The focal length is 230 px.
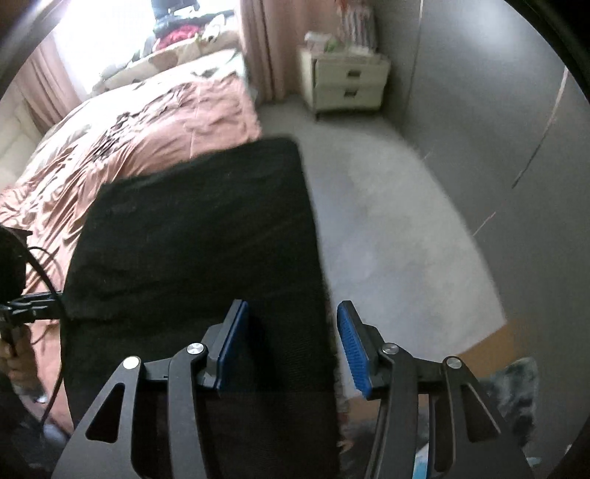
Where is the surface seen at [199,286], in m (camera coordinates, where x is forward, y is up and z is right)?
(0.162, -0.027, -0.069)

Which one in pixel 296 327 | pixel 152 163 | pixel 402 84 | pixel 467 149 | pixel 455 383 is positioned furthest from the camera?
pixel 402 84

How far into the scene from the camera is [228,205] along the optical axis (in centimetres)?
19.8

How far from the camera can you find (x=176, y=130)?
20.69 inches

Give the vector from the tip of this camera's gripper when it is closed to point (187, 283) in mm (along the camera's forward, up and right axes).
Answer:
(33, 11, -81)

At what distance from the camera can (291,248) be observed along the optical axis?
0.17 metres

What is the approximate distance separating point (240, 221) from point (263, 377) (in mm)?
120

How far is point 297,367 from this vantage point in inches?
4.92

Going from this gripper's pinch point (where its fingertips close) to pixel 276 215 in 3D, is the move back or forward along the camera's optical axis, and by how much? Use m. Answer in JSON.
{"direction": "forward", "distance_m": 0.060}

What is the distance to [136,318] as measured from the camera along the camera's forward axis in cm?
14.7

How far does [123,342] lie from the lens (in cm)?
13.7

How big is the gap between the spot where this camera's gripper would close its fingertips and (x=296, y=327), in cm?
1.7

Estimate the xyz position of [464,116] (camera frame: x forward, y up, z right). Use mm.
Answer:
(687, 575, 743)

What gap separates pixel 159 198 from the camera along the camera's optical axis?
21.3 cm

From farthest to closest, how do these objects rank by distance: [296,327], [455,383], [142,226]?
[142,226] → [296,327] → [455,383]

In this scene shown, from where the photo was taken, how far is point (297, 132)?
4.089 feet

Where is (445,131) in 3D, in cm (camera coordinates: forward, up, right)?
(84.9, 56.7, 73.7)

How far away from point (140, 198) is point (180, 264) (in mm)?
116

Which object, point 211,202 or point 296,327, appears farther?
point 211,202

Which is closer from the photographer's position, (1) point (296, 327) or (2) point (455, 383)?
(2) point (455, 383)

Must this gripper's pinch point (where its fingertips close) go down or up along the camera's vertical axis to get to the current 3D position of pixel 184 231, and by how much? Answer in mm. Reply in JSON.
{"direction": "up", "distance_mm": 51}

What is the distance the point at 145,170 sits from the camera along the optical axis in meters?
0.47

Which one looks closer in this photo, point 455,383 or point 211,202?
point 455,383

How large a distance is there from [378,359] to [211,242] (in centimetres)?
14.9

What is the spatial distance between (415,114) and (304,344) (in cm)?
141.5

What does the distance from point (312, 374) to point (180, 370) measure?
83 millimetres

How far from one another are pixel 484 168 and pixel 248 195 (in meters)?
0.98
